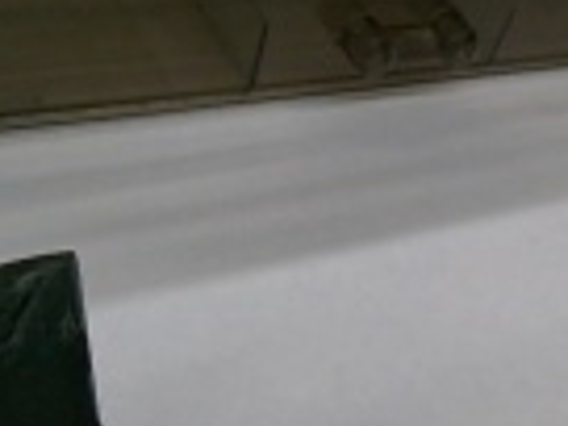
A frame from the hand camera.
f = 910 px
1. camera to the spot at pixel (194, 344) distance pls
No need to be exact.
roughly 17 centimeters
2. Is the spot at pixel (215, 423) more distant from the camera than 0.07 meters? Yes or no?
yes
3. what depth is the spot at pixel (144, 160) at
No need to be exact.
roughly 20 centimeters
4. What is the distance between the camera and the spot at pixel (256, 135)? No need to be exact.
roughly 21 centimeters
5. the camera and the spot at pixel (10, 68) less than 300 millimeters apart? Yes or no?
yes
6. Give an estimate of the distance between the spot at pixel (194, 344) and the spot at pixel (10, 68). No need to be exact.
roughly 6 centimeters
